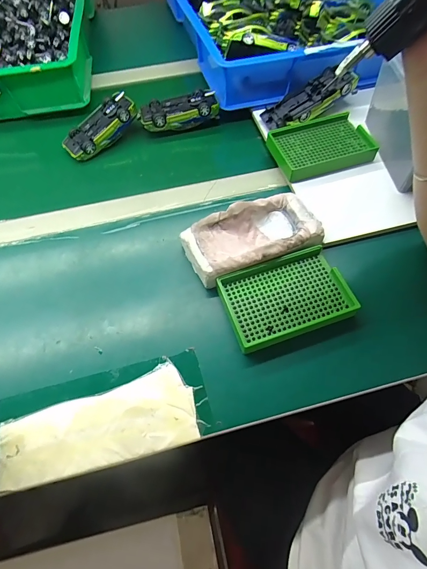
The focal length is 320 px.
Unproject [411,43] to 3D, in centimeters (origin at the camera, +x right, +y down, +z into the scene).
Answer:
(13.6, -16.6, 22.1)

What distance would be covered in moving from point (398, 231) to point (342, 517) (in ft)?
1.175

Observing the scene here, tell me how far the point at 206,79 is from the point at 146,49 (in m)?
0.421

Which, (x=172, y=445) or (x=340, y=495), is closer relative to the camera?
(x=172, y=445)

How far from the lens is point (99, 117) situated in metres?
0.520

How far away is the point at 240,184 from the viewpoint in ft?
1.581

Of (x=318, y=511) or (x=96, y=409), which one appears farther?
(x=318, y=511)

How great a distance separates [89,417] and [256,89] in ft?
1.722

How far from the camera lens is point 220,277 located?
37.3cm

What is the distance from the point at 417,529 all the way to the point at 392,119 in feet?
1.687

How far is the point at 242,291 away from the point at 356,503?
240 mm

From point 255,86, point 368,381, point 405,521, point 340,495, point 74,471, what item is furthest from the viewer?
point 255,86

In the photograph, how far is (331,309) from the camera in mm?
359

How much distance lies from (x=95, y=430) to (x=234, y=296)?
0.198 meters

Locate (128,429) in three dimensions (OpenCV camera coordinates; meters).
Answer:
(-0.083, 0.141, 0.313)

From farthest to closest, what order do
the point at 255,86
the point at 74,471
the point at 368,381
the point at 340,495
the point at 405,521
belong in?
the point at 255,86 → the point at 340,495 → the point at 368,381 → the point at 74,471 → the point at 405,521

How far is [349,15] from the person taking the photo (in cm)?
56.4

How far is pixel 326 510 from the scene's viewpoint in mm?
388

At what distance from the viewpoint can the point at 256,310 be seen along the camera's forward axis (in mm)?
361

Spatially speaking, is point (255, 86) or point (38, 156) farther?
point (38, 156)

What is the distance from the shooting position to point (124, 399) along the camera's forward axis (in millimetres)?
328

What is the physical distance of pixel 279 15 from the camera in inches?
23.23

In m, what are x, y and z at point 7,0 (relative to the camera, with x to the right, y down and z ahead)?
(-0.384, -0.530, 0.598)
